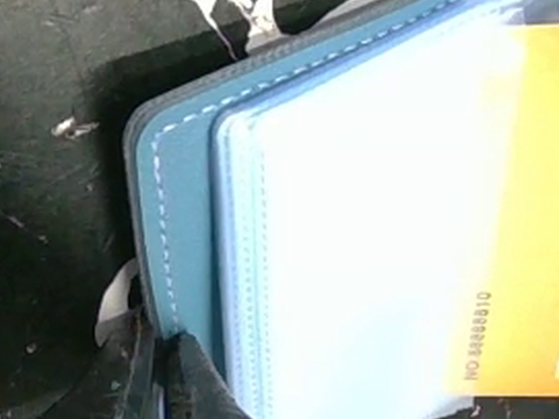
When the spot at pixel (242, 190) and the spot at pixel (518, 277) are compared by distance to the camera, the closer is the spot at pixel (242, 190).
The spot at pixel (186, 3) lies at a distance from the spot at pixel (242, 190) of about 0.028 m.
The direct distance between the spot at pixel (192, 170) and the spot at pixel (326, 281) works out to 0.034 m.
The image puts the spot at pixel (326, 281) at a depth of 0.149 m.
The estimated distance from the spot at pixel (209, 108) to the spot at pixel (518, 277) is 0.076 m.
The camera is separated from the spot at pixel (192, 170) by 0.128 m.
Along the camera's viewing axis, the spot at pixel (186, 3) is 0.118 m out.
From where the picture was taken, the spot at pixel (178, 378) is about 0.119 m away.
